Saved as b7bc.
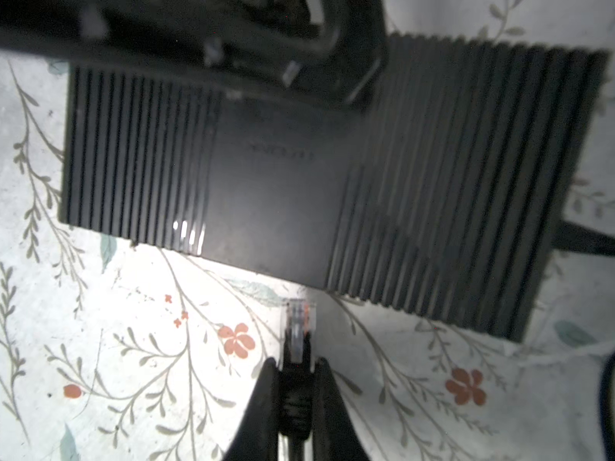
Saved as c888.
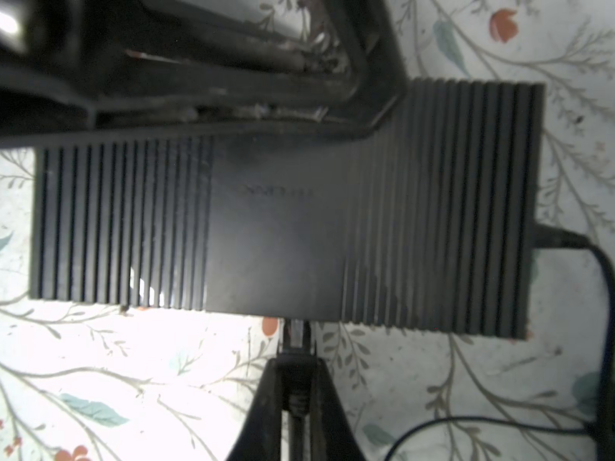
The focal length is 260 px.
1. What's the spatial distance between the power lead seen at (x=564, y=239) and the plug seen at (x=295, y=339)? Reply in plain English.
The distance is about 10.2 cm.
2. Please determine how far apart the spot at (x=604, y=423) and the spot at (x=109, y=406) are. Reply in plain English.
That's roughly 18.6 cm.
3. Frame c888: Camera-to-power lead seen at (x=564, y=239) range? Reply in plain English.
The power lead seen at (x=564, y=239) sits about 9.7 cm away.
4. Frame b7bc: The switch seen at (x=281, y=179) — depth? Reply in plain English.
It's roughly 7.7 cm from the lens.
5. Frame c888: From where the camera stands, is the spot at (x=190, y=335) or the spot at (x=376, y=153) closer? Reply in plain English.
The spot at (x=376, y=153), I think.
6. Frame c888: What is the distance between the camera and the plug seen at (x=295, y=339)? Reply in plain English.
Its depth is about 9.1 cm.
